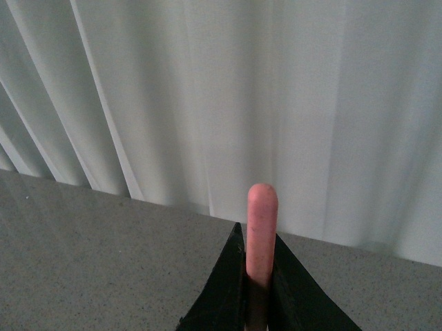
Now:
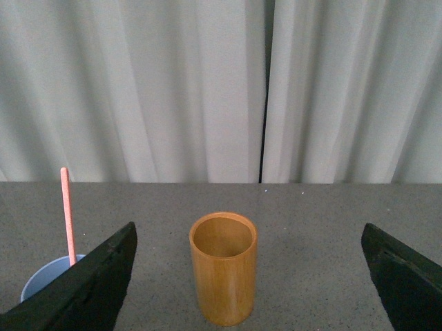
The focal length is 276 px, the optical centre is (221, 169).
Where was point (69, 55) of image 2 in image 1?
[241, 71]
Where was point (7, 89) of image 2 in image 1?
[159, 108]
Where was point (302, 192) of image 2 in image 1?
out of view
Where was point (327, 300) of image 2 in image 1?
out of view
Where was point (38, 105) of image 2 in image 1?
[188, 129]
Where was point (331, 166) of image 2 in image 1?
out of view
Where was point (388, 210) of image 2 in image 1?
out of view
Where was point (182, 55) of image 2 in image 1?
[419, 73]
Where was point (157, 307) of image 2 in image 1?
out of view
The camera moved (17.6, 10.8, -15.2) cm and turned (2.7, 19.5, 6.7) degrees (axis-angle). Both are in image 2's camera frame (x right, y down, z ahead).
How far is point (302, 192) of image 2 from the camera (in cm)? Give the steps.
Match in image 1: out of view, so can't triangulate
Depth by eye ≈ 61.5 cm
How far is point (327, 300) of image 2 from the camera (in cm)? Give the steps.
Match in image 1: out of view, so can't triangulate
Depth by eye ≈ 38.6 cm
